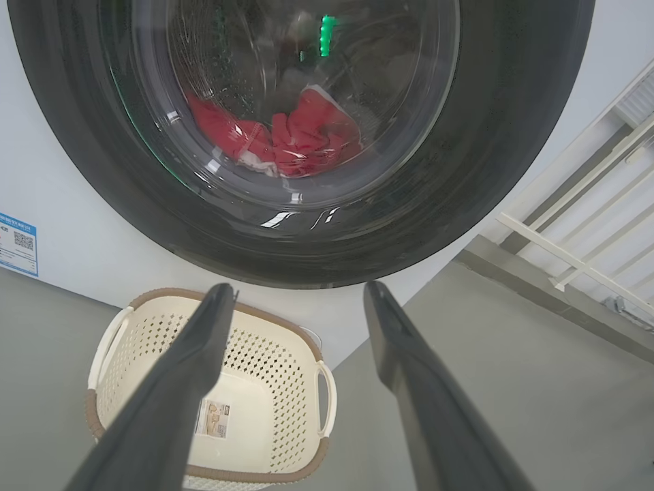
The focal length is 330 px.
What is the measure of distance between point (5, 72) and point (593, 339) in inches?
83.47

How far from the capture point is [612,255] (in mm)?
1493

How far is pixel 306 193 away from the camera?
1.390 ft

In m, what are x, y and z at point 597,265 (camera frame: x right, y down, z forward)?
(1.189, 0.090, 1.524)

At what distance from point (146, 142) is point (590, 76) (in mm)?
449

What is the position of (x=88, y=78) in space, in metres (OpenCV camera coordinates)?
(-0.221, -0.156, 0.292)

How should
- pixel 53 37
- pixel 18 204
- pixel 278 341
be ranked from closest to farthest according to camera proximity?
1. pixel 53 37
2. pixel 18 204
3. pixel 278 341

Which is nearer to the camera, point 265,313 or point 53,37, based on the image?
point 53,37

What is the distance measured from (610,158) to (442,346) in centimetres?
96.9

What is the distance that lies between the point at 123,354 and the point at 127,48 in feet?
1.12

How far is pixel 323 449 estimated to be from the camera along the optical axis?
16.77 inches

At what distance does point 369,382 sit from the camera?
2.280 feet

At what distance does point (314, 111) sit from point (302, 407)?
427mm

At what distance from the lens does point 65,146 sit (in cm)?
30.9

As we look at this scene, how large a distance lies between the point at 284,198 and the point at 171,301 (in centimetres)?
20.6

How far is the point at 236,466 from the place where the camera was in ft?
1.45

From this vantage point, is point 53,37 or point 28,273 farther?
point 28,273

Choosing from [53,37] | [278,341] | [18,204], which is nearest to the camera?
[53,37]

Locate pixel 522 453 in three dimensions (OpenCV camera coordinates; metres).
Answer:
(0.495, 0.528, 0.838)

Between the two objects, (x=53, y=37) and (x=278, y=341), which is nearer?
(x=53, y=37)

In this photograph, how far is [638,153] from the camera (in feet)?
4.10

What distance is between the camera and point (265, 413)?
0.53 m

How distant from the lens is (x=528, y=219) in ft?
4.74
